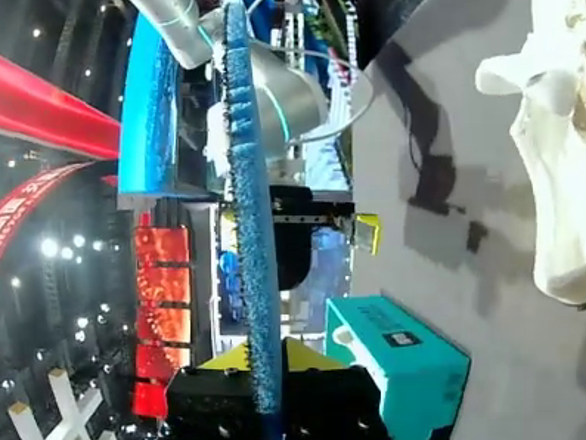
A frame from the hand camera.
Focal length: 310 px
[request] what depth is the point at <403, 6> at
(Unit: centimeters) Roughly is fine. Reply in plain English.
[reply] Measured from the camera, the point at <403, 6> is 173 cm away.
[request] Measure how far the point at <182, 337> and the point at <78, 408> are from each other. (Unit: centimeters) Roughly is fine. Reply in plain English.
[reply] From the point at <182, 337> to the point at <78, 408> it is 277 cm.
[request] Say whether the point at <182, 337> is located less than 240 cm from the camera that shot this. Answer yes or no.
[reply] no
